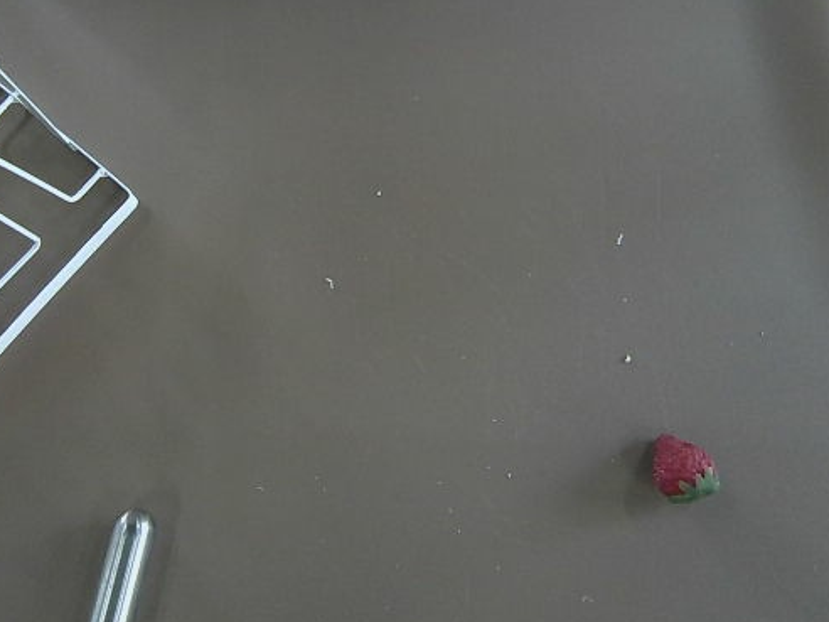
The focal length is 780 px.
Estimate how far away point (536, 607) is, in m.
0.423
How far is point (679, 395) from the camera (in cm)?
44.9
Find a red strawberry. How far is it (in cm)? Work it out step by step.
Location: (683, 469)
Edge pixels: (685, 442), (685, 501)
Size in the image = 501 - 442 = 59 px
Physical size ≈ 3.1 cm
Distance = focal length * physical size / size in the image = 780 * 3.1 / 59 = 41.0 cm
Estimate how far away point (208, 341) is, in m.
0.462
